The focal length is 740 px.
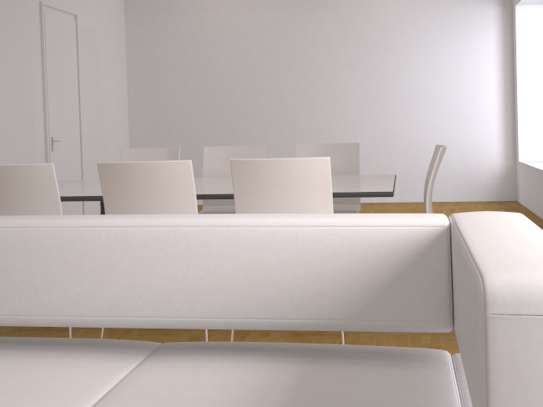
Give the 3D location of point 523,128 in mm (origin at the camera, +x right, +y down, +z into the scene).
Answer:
(3140, -929, 9125)

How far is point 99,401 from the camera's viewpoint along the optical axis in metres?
1.58

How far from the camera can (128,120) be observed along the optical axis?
1025cm

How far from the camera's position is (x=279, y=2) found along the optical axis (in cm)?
970

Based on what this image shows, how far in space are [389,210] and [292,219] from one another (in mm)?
7217

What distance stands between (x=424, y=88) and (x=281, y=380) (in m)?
8.31

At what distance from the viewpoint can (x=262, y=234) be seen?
1.79m

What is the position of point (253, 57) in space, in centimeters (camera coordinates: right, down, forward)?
(-24, -197, 985)

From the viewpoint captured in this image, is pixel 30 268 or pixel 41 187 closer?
pixel 30 268

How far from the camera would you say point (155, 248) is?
1.83 m

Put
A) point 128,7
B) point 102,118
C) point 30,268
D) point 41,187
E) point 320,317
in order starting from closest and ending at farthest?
point 320,317 → point 30,268 → point 41,187 → point 102,118 → point 128,7

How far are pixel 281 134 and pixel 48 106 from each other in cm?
321

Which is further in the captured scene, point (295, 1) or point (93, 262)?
point (295, 1)

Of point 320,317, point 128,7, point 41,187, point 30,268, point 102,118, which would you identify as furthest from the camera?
point 128,7

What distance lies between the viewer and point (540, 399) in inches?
42.5

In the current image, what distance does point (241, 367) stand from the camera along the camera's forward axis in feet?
5.73

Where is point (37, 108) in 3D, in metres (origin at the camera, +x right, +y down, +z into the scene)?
(-2.45, -1.00, 7.71)

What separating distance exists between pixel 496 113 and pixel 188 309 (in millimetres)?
8290

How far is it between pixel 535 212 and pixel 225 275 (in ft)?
22.9

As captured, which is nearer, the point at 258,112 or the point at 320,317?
the point at 320,317

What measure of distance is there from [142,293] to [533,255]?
968mm

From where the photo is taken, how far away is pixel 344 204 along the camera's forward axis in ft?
17.7

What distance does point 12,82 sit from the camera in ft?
22.7
